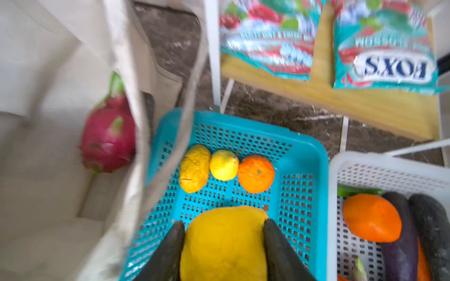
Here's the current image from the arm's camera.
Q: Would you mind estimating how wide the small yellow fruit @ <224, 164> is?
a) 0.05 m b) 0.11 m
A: a)
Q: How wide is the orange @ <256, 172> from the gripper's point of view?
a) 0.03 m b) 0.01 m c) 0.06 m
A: c)
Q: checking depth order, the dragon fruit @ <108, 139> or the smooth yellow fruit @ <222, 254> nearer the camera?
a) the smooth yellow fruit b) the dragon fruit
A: a)
